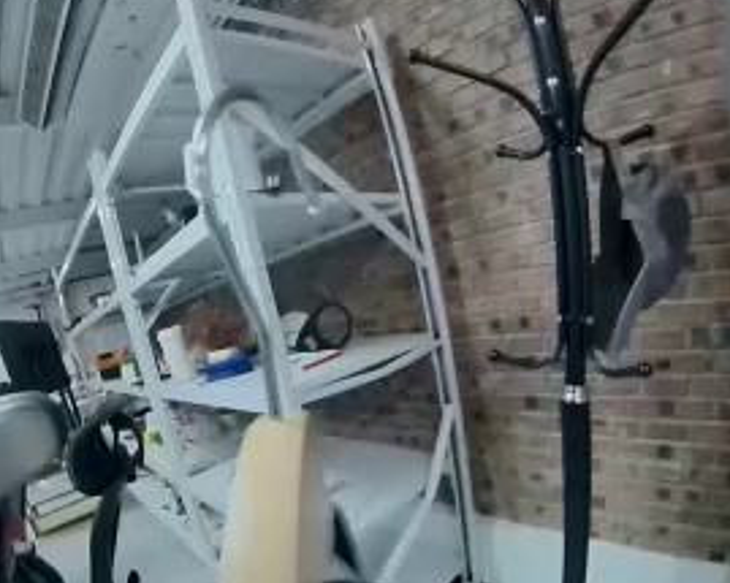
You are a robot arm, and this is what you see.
How far off is the spot at (x=386, y=14) from the rack at (x=571, y=218) in m? Leave out the unit.
Answer:
1.03
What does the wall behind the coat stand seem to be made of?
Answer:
Brick.
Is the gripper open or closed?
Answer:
I can't tell, because no gripper fingers can be clearly made out in this view.
depth of the spot at (x=386, y=14)
I need it in m. Leave out the unit.
Answer:
1.24
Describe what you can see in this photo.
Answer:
The view is a tilted indoor scene with a pale metal shelving unit holding assorted items, standing near a brick wall. On the right is a dark coat stand with a grey item hanging from it. In the foreground there is a pale yellow object with a curved metal hook above it, along with some dark and grey parts at the lower left.
What depth would a depth sensor at the camera report for the spot at (x=506, y=527) in m? Leave out the unit.
Answer:
1.21
Does the rack at (x=571, y=218) appear deeper in the image than the spot at (x=370, y=23)? Answer yes or no.
Answer:
No.
